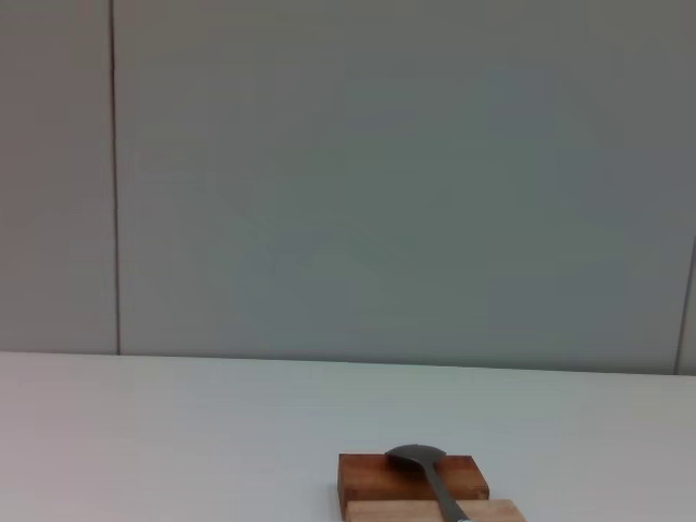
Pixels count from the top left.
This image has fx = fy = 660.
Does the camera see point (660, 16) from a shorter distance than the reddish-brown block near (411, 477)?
no
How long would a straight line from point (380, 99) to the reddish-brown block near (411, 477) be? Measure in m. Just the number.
0.260
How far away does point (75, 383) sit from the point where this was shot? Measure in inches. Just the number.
16.8
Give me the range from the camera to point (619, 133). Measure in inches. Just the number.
17.7
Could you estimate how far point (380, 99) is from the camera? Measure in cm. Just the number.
44.2
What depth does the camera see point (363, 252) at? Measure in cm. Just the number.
46.6
